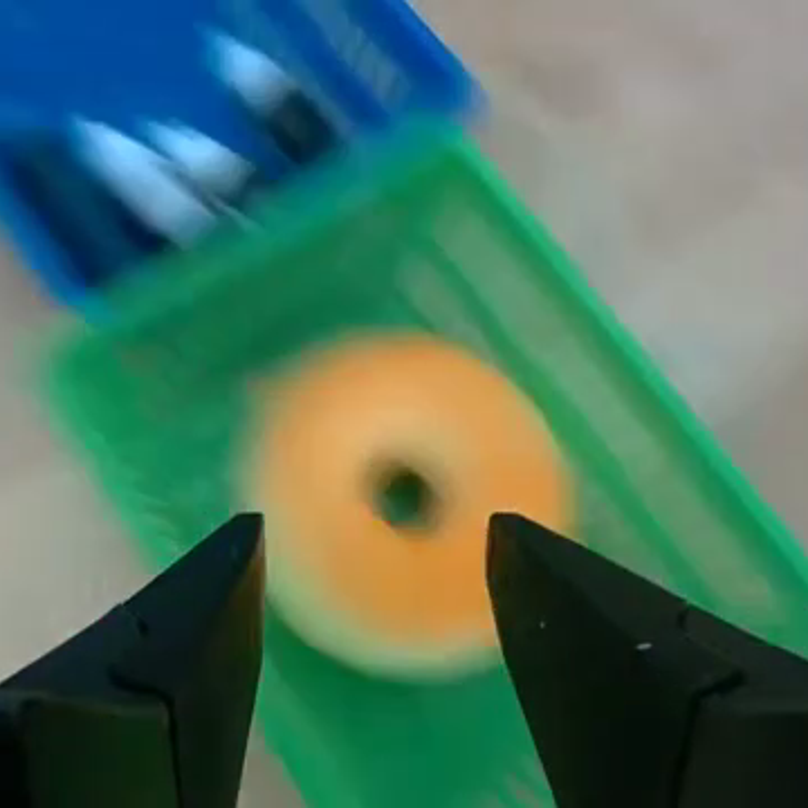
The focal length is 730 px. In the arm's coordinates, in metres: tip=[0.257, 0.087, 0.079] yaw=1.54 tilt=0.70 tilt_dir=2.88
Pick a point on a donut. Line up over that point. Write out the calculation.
Donut: pixel (402, 494)
Spot straight below the gripper: (310, 575)
Offset right in the picture: about 0.022 m
Offset up in the picture: about 0.019 m
Picture right, in the arm's axes = (cos(yaw), sin(yaw)) = (cos(1.54), sin(1.54)) = (0.031, 1.000)
Picture up, in the arm's axes = (-sin(yaw), cos(yaw)) = (-1.000, 0.031)
Move = offset right * picture right + offset up * picture up = 0.022 * (0.031, 1.000) + 0.019 * (-1.000, 0.031) = (-0.018, 0.023) m
New position = tip + move = (0.257, 0.087) + (-0.018, 0.023) = (0.239, 0.110) m
Distance to move = sqrt((-0.018)^2 + 0.023^2) = 0.029 m
Already lined up (within 0.02 m)? 0.029 >= 0.02, so no
